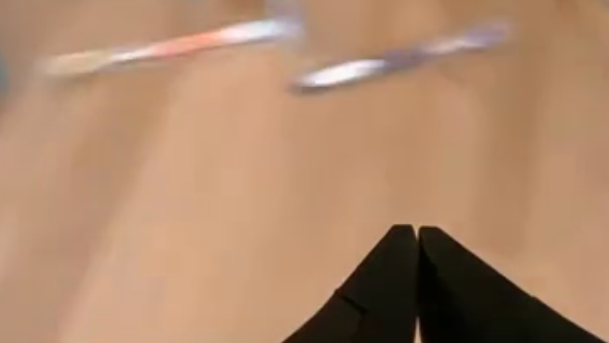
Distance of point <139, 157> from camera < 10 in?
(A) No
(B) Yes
(A)
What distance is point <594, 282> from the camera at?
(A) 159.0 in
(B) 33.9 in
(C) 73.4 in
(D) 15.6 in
(D)
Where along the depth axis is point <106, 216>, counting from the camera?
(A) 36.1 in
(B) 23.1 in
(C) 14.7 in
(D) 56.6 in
(C)
